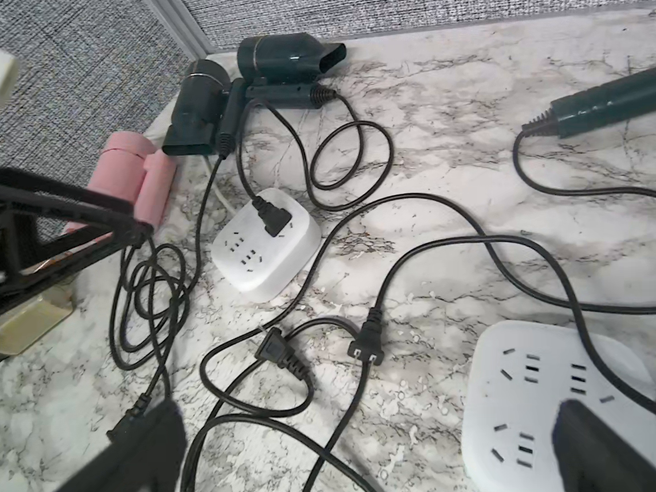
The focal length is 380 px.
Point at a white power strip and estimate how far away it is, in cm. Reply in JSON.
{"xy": [532, 367], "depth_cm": 24.1}
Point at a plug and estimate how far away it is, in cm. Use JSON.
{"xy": [364, 349], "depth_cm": 29.6}
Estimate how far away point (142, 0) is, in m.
0.743
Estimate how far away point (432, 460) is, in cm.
25.8
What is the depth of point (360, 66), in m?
0.559
